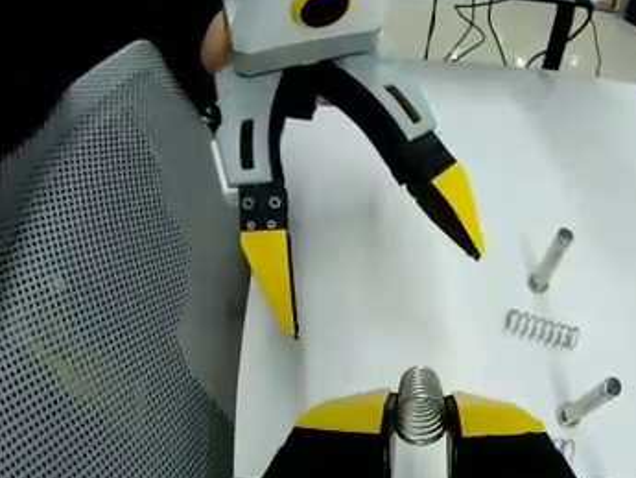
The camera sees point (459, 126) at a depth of 39 centimetres.
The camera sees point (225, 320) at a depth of 28 centimetres.
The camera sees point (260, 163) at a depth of 18 centimetres.
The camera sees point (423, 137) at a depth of 19 centimetres.
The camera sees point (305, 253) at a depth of 30 centimetres.
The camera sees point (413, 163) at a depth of 19 centimetres.
